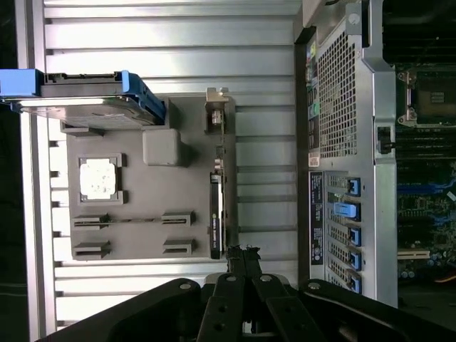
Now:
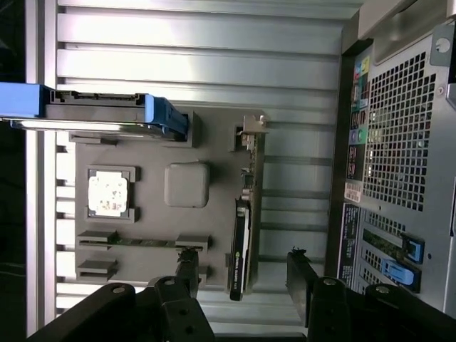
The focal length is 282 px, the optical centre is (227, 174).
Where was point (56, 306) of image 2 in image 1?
[55, 289]
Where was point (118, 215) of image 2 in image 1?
[108, 197]
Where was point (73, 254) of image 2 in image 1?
[68, 239]
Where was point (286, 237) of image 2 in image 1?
[262, 208]
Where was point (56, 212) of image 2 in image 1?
[51, 201]
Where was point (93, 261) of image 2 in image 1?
[88, 243]
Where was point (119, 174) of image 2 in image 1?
[107, 160]
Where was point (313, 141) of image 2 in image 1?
[277, 120]
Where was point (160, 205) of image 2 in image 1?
[146, 187]
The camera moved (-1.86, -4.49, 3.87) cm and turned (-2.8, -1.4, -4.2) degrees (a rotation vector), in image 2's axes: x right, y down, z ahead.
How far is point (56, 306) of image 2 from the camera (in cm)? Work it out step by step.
In image 1: (55, 289)
Lens distortion: small
With the camera's turn undone = (55, 289) rotated by (2.8, 1.4, 4.2) degrees = (60, 260)
Disparity in y = 260 - 306 = -46 px
Pixels from centre = 260 - 174 = 86 px
Depth = (focal length * move down - pixels from centre * move ahead) / disparity = (282 * (-4.49) - 86 * 3.87) / (-46) = (-1266.18 - 332.82) / (-46) = -1599 / (-46) = 34.8 cm
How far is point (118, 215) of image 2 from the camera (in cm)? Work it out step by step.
In image 1: (108, 197)
Lens distortion: small
With the camera's turn undone = (108, 197) rotated by (2.8, 1.4, 4.2) degrees = (115, 175)
Disparity in y = 175 - 215 = -40 px
Pixels from centre = 175 - 174 = 1 px
Depth = (focal length * move down - pixels from centre * move ahead) / disparity = (282 * (-4.49) - 1 * 3.87) / (-40) = (-1266.18 - 3.87) / (-40) = -1270.05 / (-40) = 31.8 cm
